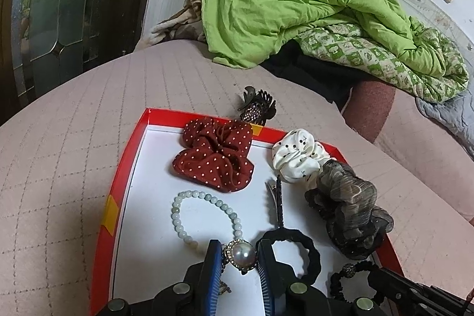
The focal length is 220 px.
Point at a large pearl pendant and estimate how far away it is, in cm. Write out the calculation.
Location: (239, 253)
Edge pixels: (232, 264), (250, 243)
Apparent size = √((250 − 232)² + (264 − 243)²) = 28 px
Actual size ≈ 1.4 cm
Distance from the camera = focal length × actual size ÷ apparent size = 220 × 1.4 ÷ 28 = 11.0 cm
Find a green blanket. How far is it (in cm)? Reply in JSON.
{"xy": [257, 4], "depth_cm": 35.9}
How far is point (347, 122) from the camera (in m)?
0.527
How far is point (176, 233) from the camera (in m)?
0.158
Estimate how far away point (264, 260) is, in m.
0.099
